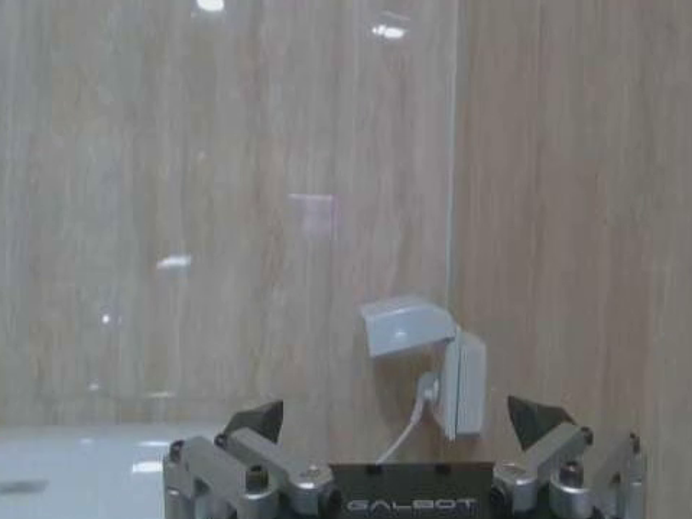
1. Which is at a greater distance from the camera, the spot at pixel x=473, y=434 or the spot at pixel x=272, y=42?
the spot at pixel x=272, y=42
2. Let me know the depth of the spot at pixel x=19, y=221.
68.3 cm
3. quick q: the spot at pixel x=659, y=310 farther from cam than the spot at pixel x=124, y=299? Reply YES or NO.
NO
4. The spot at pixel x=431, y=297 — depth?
74.2 cm
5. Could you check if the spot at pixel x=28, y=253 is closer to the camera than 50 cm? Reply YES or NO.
NO
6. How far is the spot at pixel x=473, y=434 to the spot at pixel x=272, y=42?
52.8 cm
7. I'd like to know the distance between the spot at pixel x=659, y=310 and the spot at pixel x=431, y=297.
42.2 cm
